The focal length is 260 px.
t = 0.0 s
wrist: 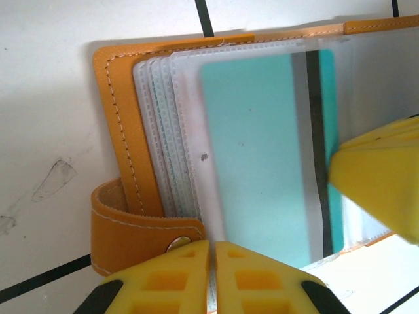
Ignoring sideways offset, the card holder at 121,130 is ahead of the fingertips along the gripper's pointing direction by 0.4 in.
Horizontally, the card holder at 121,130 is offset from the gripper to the left.
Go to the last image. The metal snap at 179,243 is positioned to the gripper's left.
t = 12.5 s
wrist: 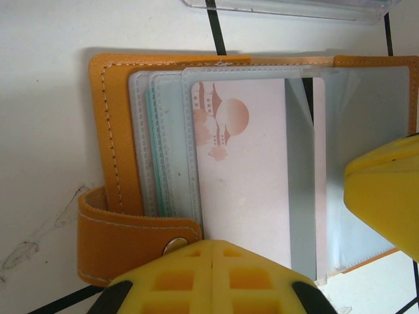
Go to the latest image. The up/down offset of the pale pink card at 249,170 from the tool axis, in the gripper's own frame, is 1.0 in up.
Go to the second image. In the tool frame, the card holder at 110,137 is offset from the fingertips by 1.3 in to the left, 1.7 in up and 0.3 in forward.
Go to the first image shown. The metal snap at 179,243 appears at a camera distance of 3.2 in.
